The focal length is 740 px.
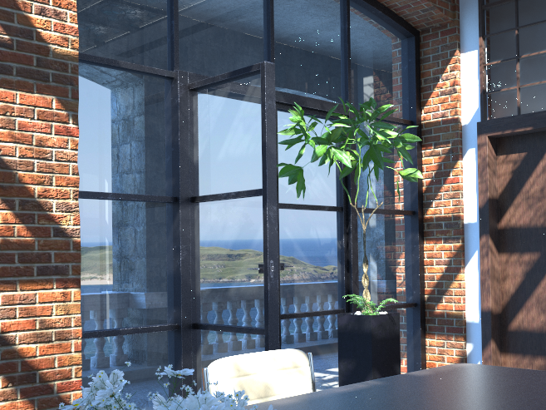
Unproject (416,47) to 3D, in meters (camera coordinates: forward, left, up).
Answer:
(6.74, -1.31, 1.43)

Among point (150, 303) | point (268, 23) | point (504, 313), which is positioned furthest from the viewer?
point (504, 313)

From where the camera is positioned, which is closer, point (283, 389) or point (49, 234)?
point (283, 389)

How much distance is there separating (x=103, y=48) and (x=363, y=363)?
107 inches

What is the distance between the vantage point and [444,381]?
2.74 metres

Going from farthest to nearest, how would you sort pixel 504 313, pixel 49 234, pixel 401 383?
pixel 504 313 → pixel 49 234 → pixel 401 383

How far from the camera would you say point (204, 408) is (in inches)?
41.6

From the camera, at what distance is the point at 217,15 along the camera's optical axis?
5275 mm

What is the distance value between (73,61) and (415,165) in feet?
11.7

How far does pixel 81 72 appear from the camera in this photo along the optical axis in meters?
4.53

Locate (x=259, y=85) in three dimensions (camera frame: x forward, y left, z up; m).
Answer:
(4.49, 0.08, 0.72)

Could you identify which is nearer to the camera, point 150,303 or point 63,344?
point 63,344

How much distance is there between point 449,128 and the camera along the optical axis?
21.3 feet

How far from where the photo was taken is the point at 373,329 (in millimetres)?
5115

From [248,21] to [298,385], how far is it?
10.8 ft

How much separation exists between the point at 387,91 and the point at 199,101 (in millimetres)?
2220

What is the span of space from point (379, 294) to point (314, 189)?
1.17m

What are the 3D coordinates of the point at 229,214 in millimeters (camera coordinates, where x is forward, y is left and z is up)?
(4656, 270, -64)

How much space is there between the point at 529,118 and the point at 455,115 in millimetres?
745

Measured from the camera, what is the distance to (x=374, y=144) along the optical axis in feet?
18.1

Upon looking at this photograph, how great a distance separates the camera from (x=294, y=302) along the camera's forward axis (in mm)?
5600

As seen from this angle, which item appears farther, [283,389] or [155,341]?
[155,341]

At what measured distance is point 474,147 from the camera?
6.35 m
